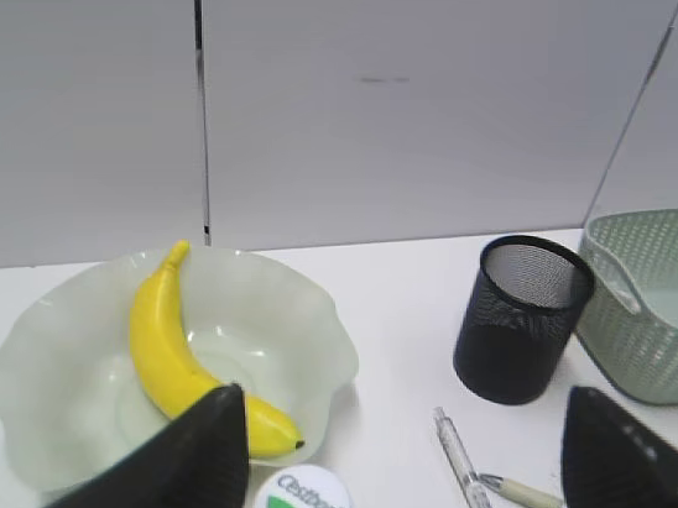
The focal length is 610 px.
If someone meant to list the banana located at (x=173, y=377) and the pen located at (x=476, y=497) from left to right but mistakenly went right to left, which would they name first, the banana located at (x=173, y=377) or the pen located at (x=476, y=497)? the pen
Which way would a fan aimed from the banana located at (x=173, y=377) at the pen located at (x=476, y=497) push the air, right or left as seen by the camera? right
